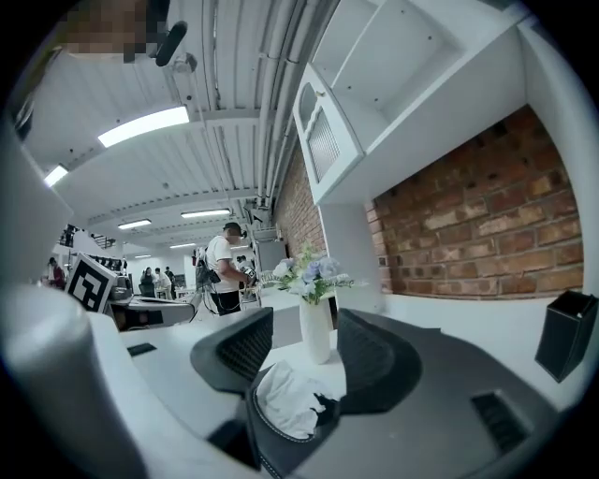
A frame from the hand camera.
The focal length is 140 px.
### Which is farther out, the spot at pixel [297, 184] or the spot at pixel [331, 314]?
spot at pixel [297, 184]

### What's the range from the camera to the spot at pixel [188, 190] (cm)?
247

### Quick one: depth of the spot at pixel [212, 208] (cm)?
332

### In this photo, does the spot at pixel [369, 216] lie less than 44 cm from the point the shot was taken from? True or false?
false

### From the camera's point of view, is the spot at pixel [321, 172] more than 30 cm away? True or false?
true

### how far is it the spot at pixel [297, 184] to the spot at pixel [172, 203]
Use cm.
295

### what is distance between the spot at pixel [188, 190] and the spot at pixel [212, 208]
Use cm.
88

